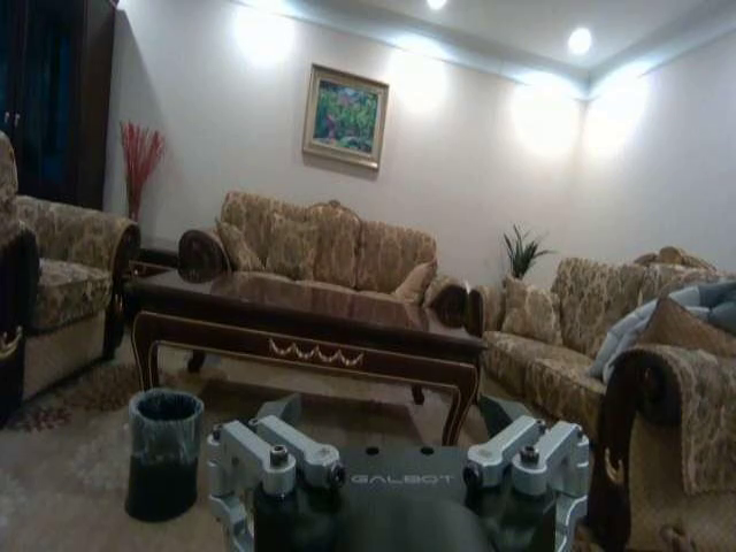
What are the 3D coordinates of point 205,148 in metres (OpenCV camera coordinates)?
(-1.603, -0.944, 3.496)

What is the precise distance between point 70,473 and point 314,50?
10.505ft

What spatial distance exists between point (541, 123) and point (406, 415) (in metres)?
2.949

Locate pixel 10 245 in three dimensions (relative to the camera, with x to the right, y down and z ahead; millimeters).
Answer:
(-1354, -100, 1365)

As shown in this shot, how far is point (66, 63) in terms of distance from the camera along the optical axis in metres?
2.974

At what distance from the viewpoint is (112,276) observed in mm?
2132

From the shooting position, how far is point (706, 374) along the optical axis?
1316 mm

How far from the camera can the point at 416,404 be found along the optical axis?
8.397ft

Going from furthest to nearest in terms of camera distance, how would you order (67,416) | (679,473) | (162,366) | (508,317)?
(508,317) → (162,366) → (67,416) → (679,473)

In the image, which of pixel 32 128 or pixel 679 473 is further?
pixel 32 128

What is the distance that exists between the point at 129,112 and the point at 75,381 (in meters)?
2.244

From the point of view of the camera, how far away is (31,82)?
295.6cm

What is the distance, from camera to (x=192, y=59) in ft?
11.278

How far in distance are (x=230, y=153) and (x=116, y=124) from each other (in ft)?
3.357

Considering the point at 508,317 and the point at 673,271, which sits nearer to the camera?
the point at 673,271

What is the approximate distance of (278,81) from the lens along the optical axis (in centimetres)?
355.8

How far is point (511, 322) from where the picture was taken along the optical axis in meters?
2.579
